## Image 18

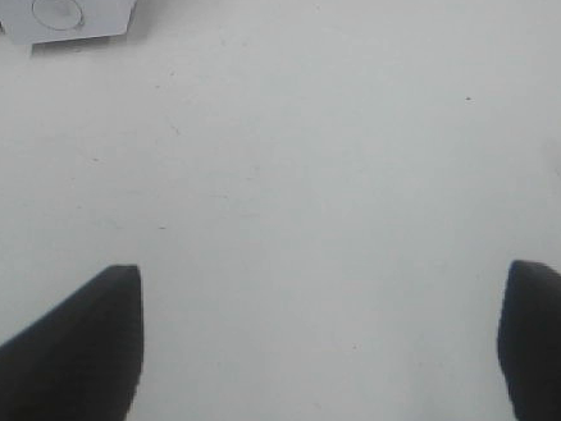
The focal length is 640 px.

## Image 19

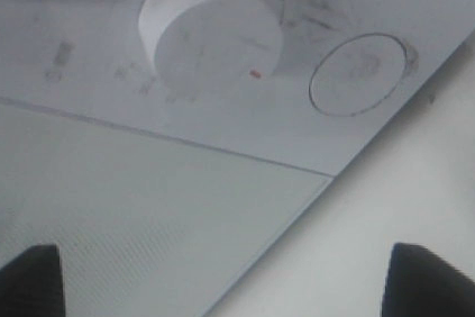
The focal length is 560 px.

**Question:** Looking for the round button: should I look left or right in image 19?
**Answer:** right

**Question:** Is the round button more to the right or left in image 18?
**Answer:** left

